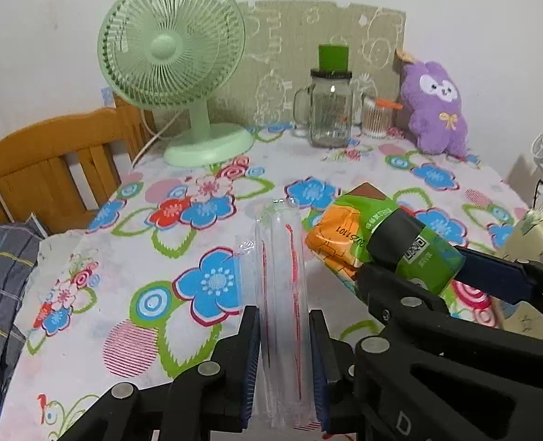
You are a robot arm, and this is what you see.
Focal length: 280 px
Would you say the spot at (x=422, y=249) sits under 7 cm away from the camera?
no
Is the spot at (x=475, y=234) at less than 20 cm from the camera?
no
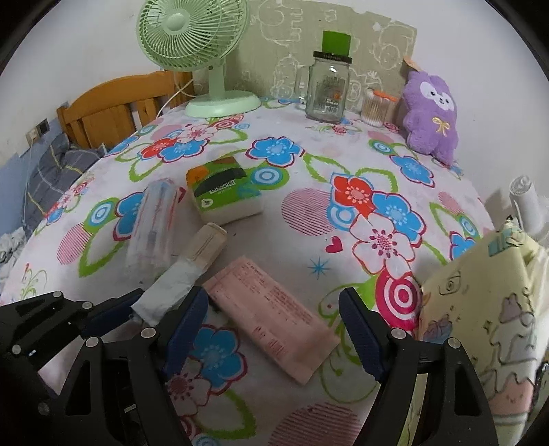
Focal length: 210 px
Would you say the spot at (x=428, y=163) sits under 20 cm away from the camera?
no
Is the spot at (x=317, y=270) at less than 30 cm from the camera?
yes
